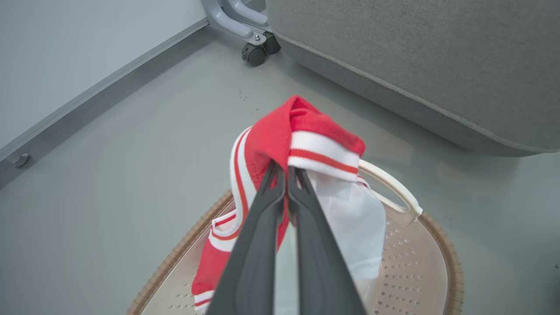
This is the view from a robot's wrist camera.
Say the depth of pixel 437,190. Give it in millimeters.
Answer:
That's 371 mm.
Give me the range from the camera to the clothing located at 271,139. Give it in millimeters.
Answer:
Looks like 100 mm.
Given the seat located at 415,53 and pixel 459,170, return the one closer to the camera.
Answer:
I'd say the seat located at 415,53.
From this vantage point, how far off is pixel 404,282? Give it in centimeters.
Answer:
It's roughly 23.8 cm from the lens.
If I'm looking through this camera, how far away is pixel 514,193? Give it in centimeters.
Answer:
Roughly 35.4 cm from the viewpoint.
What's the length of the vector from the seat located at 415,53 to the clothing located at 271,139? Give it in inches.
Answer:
Roughly 11.7 in in a straight line.
